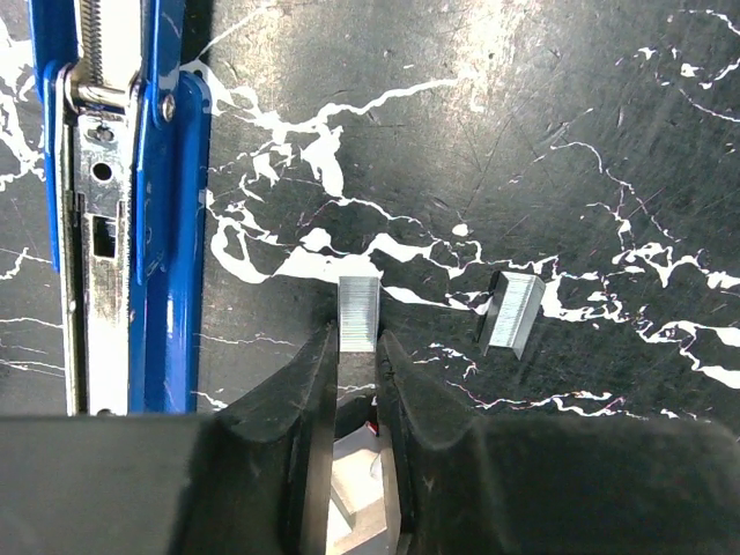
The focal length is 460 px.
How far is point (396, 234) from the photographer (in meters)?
0.136

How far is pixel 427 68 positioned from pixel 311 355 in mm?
80

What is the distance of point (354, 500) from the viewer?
18.1 cm

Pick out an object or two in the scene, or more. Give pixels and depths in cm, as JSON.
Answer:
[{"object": "blue stapler", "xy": [127, 208], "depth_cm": 9.9}, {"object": "black marbled counter", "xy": [555, 139], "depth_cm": 12.7}]

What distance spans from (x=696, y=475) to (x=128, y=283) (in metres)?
0.113

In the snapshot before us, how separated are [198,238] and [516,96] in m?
0.097

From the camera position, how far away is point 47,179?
97 mm

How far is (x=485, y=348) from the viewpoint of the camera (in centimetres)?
15.5

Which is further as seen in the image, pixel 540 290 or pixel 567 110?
pixel 540 290

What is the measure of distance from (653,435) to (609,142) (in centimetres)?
11.9

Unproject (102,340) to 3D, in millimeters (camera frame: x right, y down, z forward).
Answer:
(-67, 16, 116)

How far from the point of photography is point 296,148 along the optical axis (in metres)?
0.124

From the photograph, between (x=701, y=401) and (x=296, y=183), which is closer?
(x=296, y=183)

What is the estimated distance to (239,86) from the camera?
0.383ft

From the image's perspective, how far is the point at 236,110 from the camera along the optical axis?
0.391 feet

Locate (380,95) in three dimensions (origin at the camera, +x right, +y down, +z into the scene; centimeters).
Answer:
(0.5, -4.9, 12.0)

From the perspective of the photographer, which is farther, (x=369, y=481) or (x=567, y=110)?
(x=369, y=481)

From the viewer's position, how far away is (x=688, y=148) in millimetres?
130
